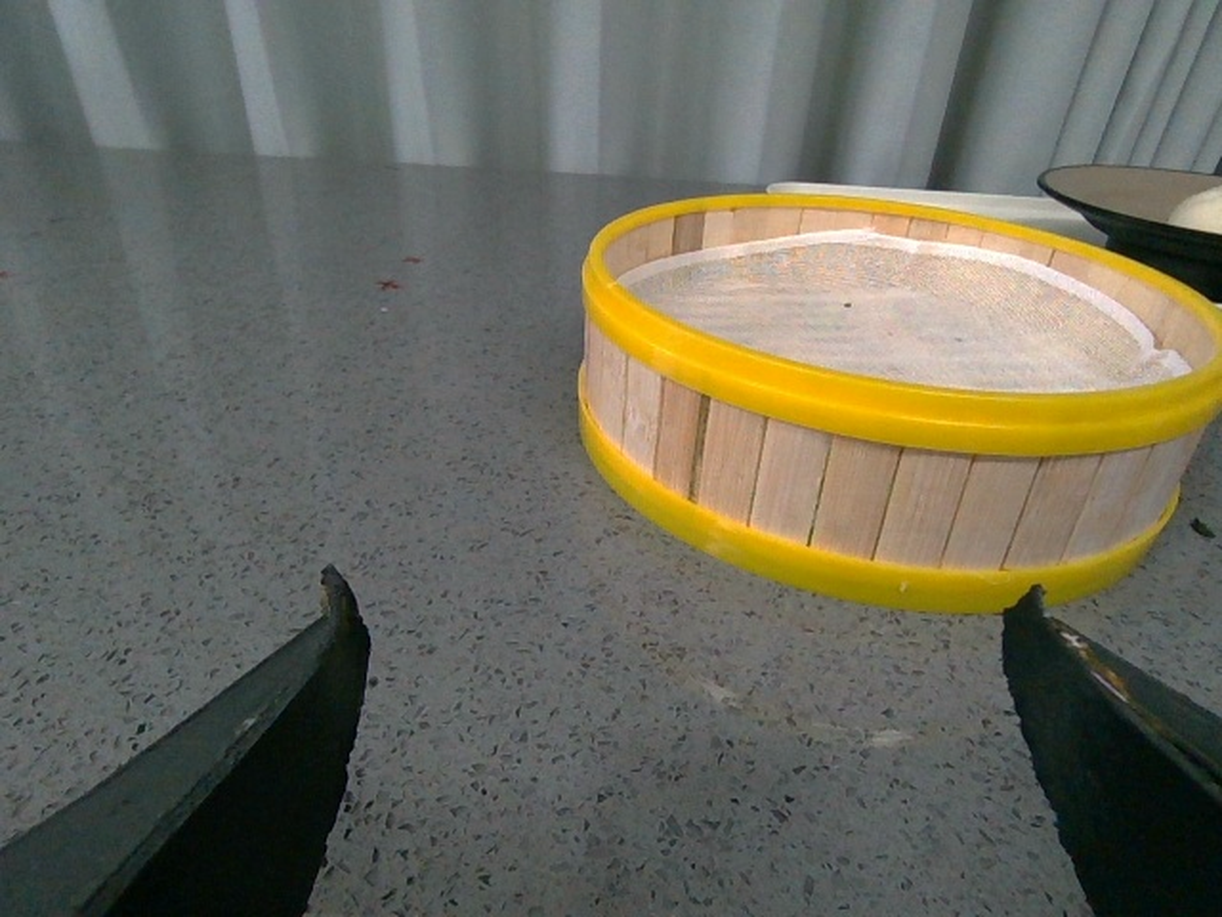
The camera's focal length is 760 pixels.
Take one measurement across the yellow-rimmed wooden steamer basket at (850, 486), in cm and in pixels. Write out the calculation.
Real size ~ 18.2 cm
Edges: (585, 352), (1191, 454)
Size in pixels = sqrt((1191 - 585)**2 + (454 - 352)**2) = 615 px
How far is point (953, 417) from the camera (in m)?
0.18
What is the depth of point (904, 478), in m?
0.20
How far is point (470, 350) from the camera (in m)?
0.36
